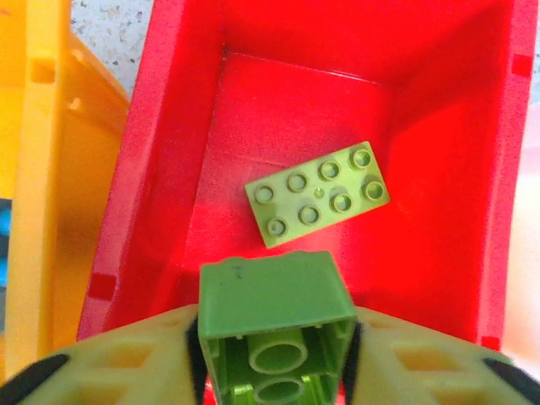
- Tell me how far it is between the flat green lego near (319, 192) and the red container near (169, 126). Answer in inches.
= 3
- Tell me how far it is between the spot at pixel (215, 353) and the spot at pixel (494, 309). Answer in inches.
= 3
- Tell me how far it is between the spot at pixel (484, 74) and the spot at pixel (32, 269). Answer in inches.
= 6
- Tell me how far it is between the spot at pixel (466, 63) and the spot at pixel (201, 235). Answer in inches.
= 5
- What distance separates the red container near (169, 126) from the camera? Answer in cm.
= 10
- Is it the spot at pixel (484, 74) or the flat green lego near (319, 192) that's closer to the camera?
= spot at pixel (484, 74)
